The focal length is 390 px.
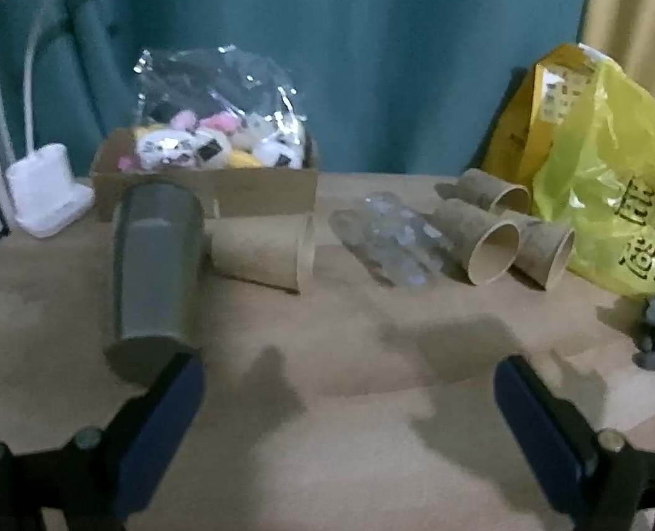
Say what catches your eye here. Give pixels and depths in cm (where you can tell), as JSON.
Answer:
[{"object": "white desk lamp", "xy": [49, 188], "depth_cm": 37.4}, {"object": "wooden table", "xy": [349, 445], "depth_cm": 24.3}, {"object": "clear plastic cup", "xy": [390, 246]}, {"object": "grey metal cup", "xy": [154, 274], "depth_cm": 24.6}]

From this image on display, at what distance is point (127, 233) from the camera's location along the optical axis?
263 millimetres

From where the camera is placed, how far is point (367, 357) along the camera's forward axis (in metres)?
0.302

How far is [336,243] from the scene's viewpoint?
0.412 m

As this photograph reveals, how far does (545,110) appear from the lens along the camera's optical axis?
16.56 inches

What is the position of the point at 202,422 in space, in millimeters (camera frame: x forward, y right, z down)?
(243, -88, 109)

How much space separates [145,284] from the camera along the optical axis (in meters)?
0.239

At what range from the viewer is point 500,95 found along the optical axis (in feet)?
1.521

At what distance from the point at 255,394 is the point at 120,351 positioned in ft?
0.334

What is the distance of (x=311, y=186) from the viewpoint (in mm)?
418

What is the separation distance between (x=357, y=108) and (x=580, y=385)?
441 mm

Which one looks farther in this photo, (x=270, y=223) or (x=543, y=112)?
(x=543, y=112)

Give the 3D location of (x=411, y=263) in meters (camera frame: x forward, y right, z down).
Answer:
(0.393, 0.087, -0.002)

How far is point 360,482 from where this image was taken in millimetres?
222

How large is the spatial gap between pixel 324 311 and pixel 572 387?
0.240 metres

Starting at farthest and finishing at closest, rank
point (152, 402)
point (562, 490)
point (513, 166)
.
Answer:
1. point (513, 166)
2. point (152, 402)
3. point (562, 490)

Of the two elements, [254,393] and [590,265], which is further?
[590,265]

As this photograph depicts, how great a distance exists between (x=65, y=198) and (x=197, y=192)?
19.5 cm
